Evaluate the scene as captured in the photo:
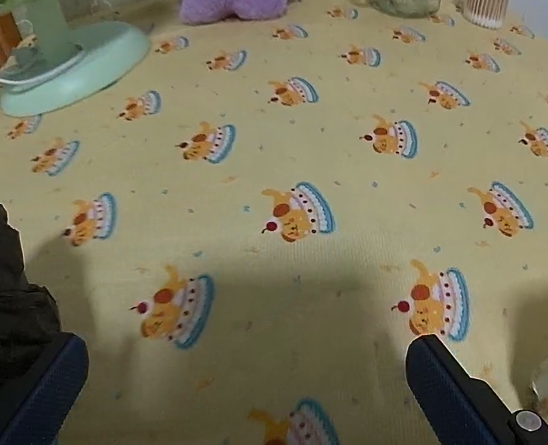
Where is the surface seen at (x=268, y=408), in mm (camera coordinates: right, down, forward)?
(-1, 72, 137)

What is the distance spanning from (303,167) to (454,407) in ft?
0.538

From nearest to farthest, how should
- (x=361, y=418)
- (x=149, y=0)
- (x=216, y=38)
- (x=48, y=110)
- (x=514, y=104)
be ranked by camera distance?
(x=361, y=418) < (x=514, y=104) < (x=48, y=110) < (x=216, y=38) < (x=149, y=0)

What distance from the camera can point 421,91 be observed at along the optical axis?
27.0cm

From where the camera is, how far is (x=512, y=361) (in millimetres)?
139

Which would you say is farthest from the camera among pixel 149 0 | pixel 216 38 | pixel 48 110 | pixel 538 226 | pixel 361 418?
pixel 149 0

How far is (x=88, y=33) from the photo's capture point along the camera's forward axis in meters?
0.352

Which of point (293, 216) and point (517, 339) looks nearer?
point (517, 339)

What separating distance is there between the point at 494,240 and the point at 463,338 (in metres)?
0.061

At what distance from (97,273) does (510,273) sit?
0.211m

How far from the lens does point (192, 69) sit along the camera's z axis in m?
0.312

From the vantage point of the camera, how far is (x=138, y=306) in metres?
0.169

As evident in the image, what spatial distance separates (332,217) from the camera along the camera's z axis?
197 millimetres

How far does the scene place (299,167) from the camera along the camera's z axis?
0.221m

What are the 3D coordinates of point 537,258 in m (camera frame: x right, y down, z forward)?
(0.142, 0.018, 0.171)

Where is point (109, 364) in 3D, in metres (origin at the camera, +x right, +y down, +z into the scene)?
(-0.072, 0.063, 0.150)

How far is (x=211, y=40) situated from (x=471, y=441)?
37.9cm

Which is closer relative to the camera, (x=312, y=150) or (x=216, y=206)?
(x=216, y=206)

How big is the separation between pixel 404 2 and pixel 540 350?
0.377 meters

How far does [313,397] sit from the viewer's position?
13.9 cm

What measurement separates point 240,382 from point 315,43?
300mm

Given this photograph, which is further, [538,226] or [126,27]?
[126,27]

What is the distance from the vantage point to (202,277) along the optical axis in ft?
0.582
